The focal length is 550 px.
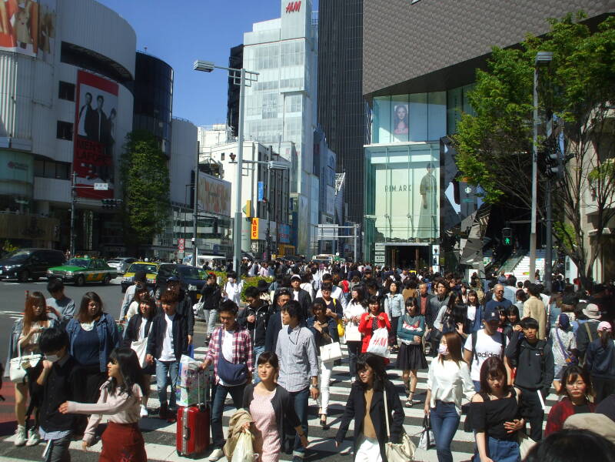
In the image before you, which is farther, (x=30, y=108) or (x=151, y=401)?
(x=30, y=108)

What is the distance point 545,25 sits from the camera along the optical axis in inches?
1296

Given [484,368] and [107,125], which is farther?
[107,125]

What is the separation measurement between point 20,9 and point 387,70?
29.6 m

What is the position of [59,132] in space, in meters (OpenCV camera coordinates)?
(-22.09, -8.80, 49.44)

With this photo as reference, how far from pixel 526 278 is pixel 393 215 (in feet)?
56.8

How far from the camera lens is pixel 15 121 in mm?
45000

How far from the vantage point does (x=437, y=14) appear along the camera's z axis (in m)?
40.8

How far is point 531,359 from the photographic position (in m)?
6.52

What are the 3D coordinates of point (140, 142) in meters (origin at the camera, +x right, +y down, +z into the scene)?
(-16.37, -8.69, 54.31)

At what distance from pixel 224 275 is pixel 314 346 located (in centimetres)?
1625

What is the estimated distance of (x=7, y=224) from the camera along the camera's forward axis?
4275cm

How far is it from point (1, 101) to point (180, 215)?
29.4m

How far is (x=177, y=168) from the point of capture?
7219 centimetres

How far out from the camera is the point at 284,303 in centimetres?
722

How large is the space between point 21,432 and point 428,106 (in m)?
43.1

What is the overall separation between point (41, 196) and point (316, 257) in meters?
33.6

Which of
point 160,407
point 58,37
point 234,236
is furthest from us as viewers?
point 58,37

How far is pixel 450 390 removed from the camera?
5.62 m

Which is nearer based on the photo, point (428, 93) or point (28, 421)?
point (28, 421)

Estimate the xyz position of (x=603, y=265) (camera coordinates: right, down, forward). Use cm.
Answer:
(1533, 177, 2878)

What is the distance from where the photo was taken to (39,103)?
4659cm

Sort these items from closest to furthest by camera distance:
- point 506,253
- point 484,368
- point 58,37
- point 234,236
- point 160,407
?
point 484,368, point 160,407, point 234,236, point 506,253, point 58,37
